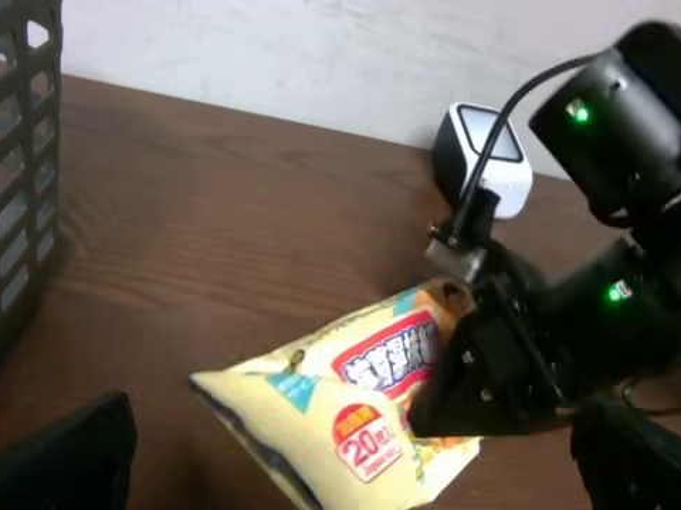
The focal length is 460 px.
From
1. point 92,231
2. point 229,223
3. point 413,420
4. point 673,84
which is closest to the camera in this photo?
point 673,84

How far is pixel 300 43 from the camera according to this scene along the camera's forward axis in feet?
1.760

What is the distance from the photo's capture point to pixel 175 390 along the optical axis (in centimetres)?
26.4

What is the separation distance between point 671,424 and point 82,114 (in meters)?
0.600

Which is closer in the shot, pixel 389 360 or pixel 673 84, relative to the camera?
pixel 673 84

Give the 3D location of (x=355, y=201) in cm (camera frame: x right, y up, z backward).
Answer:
(1.6, 5.5, -47.7)

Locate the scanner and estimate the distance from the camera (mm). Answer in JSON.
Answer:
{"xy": [508, 177], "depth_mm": 488}

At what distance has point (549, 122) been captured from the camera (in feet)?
0.678

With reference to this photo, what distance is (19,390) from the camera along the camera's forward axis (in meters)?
0.241

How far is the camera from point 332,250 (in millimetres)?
402

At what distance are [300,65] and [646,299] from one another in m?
0.468

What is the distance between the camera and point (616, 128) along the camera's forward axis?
19.1 cm

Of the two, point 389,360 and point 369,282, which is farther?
point 369,282

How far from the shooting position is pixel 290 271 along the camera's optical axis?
1.209ft

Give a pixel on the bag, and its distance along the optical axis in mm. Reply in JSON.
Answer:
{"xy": [348, 412], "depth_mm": 248}

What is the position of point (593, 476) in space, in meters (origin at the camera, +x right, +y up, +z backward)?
(0.048, -0.042, -0.086)

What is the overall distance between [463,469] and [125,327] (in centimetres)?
22.3

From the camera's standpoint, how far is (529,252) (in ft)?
1.605

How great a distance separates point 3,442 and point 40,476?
0.651ft
